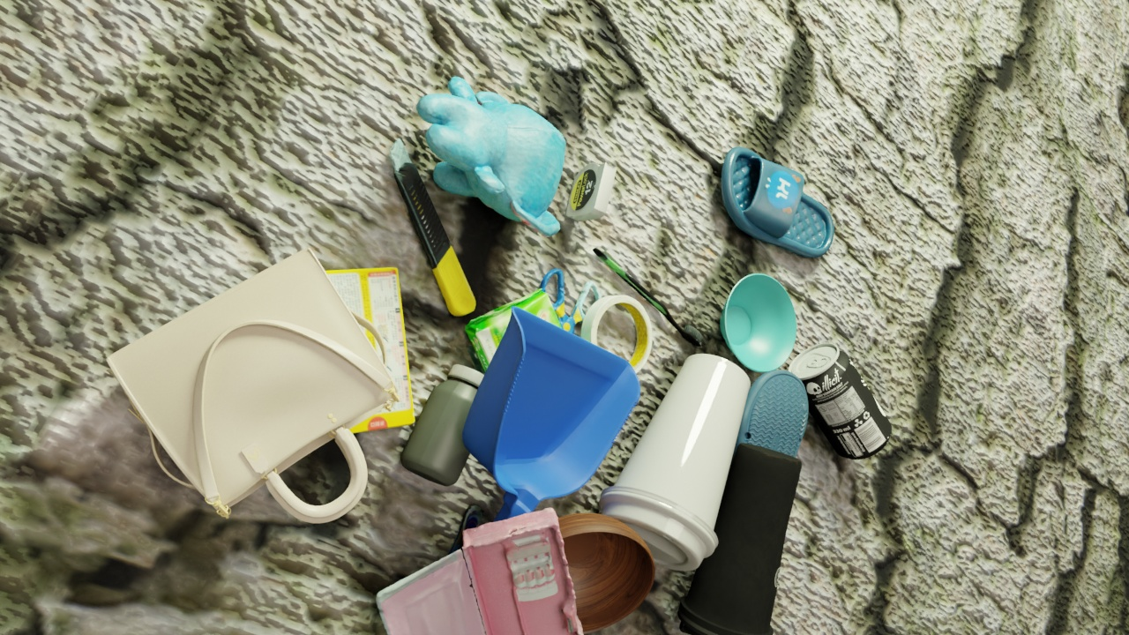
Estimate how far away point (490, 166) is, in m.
0.742
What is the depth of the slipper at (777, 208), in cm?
104.9
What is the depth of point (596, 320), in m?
0.901
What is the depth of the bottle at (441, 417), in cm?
77.9
